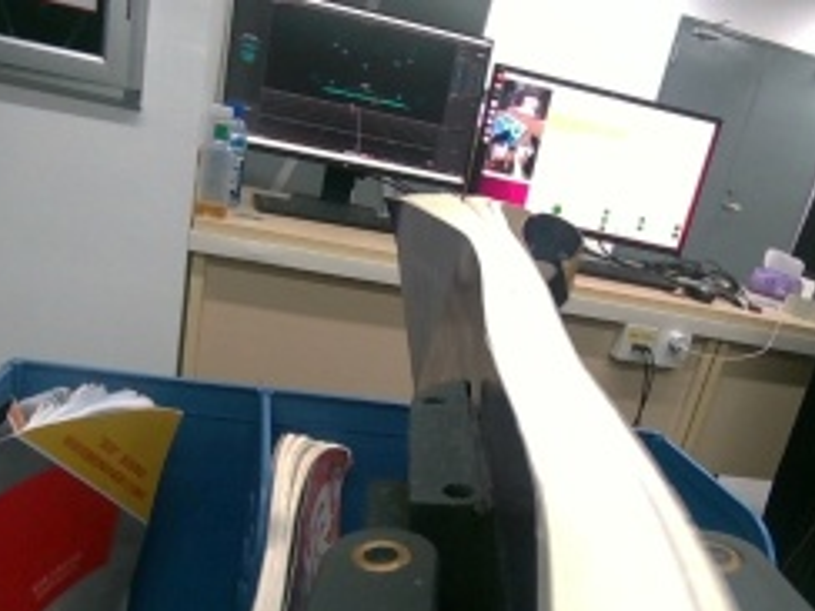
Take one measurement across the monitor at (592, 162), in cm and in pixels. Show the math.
Actual span ≈ 61.2 cm
Opposite edges: (480, 134), (700, 189)
Apparent span = √((700 − 480)² + (189 − 134)²) = 227 px
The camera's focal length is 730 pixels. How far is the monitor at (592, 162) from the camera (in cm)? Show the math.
Depth = focal length × actual span ÷ apparent span = 730 × 61.2 ÷ 227 = 196.8 cm
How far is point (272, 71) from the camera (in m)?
1.676
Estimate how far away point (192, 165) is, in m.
1.319
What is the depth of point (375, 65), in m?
1.709
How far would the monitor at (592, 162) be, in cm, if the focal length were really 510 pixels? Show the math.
Depth = focal length × actual span ÷ apparent span = 510 × 61.2 ÷ 227 = 137.5 cm
